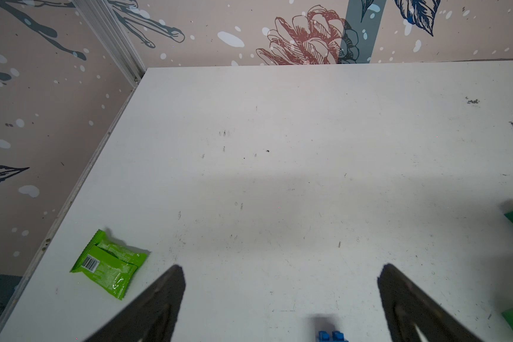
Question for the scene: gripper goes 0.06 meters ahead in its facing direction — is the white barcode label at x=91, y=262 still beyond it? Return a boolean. true
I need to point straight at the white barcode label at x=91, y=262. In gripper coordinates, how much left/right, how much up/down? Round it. 25 centimeters to the left, 15 centimeters down
